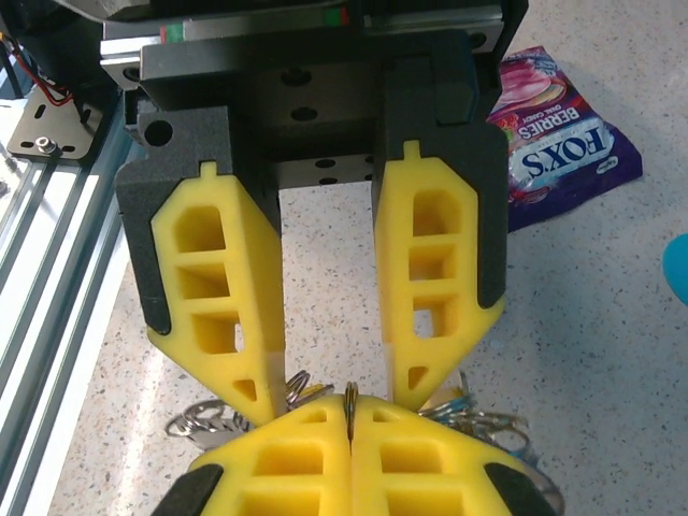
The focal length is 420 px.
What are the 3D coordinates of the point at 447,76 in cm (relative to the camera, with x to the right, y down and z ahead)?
(2.2, -4.0, 9.0)

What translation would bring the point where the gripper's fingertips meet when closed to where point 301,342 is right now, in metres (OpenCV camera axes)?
(-0.033, 0.023, 0.208)

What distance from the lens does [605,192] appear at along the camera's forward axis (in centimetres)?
35.9

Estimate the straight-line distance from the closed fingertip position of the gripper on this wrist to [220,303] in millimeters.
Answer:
39

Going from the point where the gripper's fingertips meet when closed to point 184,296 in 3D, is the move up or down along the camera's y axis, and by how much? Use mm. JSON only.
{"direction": "up", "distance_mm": 27}

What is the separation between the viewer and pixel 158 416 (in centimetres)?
27.9

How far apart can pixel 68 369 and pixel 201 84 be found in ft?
0.926

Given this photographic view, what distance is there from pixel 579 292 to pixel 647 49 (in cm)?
29.4

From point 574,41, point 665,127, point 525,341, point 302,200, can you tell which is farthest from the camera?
point 574,41

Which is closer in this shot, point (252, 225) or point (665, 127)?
point (252, 225)

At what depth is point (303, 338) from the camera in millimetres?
303

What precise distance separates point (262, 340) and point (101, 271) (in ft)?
0.926

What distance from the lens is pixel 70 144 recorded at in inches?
13.83

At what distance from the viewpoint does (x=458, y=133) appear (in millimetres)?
90

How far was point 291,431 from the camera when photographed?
0.241 ft

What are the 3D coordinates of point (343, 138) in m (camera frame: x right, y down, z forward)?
(-0.001, -0.036, 0.122)

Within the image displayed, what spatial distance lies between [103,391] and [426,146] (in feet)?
0.946

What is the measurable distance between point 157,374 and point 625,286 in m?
0.355

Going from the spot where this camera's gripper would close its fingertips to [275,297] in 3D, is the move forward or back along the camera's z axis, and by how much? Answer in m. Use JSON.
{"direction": "forward", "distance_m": 0.026}

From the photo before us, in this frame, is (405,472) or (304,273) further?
(304,273)

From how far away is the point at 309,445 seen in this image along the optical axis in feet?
0.233

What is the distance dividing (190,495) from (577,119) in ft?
1.264

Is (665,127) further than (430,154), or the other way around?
(665,127)

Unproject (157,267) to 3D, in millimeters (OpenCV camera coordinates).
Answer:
(-42, 1, 93)

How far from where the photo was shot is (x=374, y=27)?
3.65 inches

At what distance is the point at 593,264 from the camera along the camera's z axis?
33.2cm

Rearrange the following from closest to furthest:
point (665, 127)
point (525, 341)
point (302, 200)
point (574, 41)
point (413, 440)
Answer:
point (413, 440) < point (525, 341) < point (302, 200) < point (665, 127) < point (574, 41)
